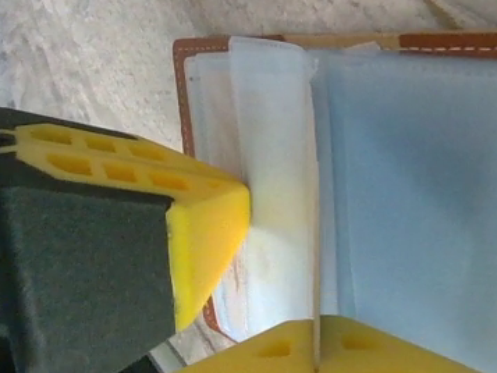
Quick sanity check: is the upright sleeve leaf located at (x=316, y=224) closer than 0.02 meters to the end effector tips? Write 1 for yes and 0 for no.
0
